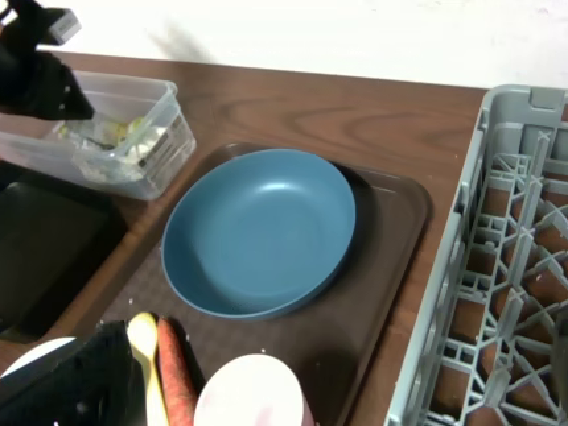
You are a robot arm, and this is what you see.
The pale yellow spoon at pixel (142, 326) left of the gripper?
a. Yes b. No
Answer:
a
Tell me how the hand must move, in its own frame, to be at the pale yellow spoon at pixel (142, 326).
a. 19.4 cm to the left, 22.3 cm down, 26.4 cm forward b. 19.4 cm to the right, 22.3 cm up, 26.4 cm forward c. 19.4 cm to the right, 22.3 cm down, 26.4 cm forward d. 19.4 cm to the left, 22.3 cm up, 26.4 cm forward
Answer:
a
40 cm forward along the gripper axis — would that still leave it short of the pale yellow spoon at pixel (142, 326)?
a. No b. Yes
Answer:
a
